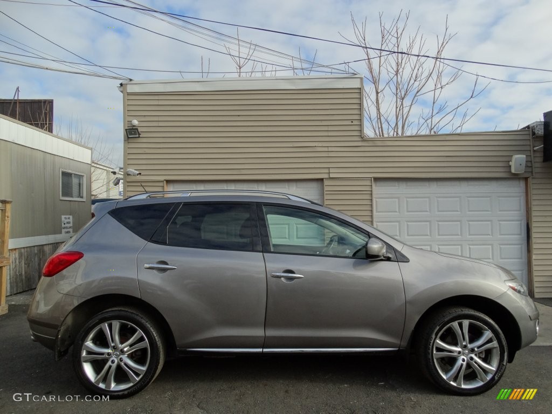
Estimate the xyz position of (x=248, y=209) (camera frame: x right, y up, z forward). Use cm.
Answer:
(-25, -2, 354)

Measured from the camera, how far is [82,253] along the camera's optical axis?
3264mm

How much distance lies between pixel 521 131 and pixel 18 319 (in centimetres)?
909

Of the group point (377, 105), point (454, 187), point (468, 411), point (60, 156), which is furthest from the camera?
point (377, 105)

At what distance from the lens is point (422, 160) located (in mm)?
7137

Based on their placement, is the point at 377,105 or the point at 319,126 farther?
the point at 377,105

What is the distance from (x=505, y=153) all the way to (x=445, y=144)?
1121 millimetres

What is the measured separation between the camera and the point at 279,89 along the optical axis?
24.0ft

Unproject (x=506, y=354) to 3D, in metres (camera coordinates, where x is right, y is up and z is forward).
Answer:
(1.93, -1.24, 3.23)

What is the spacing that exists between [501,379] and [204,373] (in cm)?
282

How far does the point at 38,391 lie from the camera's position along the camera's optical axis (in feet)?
11.2

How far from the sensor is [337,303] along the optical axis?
10.5 feet

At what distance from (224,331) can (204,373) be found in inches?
31.3

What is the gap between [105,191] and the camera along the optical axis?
2052 cm

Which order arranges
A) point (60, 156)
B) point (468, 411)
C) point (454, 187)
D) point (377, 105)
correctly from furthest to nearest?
point (377, 105) > point (60, 156) > point (454, 187) > point (468, 411)

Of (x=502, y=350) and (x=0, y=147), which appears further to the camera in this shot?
(x=0, y=147)

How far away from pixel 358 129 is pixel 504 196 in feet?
9.76

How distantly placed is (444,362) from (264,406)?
1591 millimetres

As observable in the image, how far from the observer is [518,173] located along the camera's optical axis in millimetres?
7031

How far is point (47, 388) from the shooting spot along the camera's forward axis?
11.4 feet

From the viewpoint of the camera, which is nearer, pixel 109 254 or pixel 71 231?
pixel 109 254

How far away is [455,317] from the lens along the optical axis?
3.22m

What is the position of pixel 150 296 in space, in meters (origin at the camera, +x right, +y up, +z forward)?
(-1.04, -0.74, 3.19)
